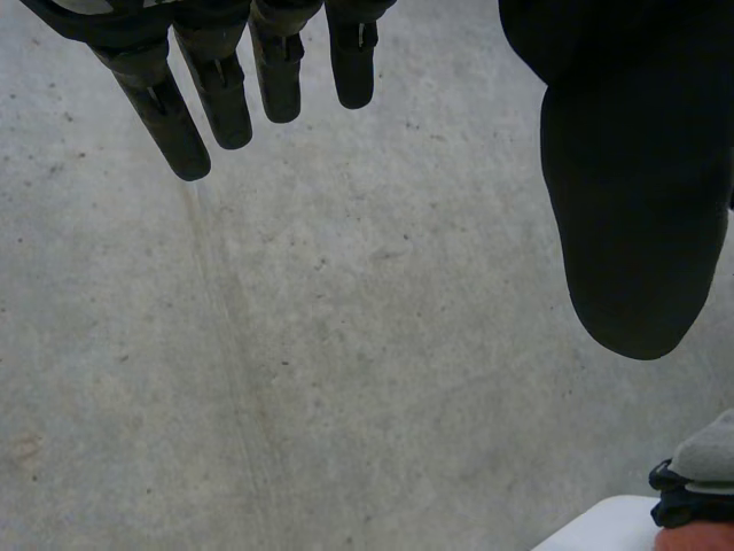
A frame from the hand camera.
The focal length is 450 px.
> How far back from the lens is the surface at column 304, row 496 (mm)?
About 643 millimeters
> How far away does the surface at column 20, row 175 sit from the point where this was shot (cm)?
About 61 centimeters
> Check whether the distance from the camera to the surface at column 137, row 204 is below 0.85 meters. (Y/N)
Y
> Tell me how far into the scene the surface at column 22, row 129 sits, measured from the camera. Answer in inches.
About 25 inches
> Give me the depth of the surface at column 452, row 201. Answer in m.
About 0.95 meters
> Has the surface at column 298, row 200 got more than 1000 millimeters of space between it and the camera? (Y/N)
N
